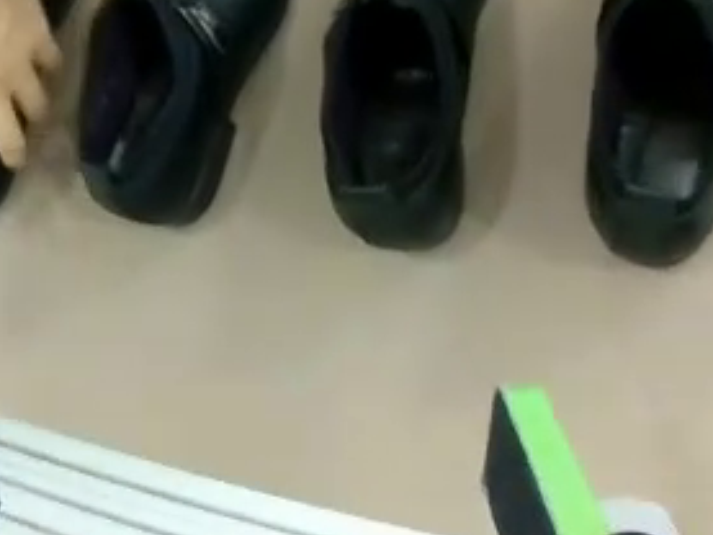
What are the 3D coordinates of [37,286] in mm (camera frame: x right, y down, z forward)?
(-215, 16, 608)

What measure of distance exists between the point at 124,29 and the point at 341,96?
0.136m

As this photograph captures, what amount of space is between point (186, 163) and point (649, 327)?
27.6 centimetres

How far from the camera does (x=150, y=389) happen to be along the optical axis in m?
0.573

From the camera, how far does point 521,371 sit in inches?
20.12

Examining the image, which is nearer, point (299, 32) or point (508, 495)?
point (508, 495)

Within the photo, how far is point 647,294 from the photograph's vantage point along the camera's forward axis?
49.7 cm

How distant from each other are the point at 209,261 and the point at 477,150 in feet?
0.581

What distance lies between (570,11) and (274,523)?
1.359ft

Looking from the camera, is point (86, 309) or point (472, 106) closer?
point (472, 106)

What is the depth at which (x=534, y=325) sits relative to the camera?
0.513m

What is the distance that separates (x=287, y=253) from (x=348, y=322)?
5.7 centimetres

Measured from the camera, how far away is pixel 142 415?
1.878 ft

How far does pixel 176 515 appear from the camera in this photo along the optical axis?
2.299 feet

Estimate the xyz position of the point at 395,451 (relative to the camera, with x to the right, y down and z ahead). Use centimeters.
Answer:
(2.3, 10.4, 52.5)

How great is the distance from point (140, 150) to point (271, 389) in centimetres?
16.1

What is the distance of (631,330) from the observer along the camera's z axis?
1.630 ft

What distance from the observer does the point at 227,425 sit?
55.6 centimetres

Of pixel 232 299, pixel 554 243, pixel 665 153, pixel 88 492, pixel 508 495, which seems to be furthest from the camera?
pixel 88 492

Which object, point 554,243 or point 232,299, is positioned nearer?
point 554,243

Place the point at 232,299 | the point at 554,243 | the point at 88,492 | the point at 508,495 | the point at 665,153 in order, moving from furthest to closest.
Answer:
the point at 88,492, the point at 232,299, the point at 554,243, the point at 665,153, the point at 508,495

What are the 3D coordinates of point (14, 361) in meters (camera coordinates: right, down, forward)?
(-0.230, 0.068, 0.606)

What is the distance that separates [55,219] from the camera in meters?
0.611
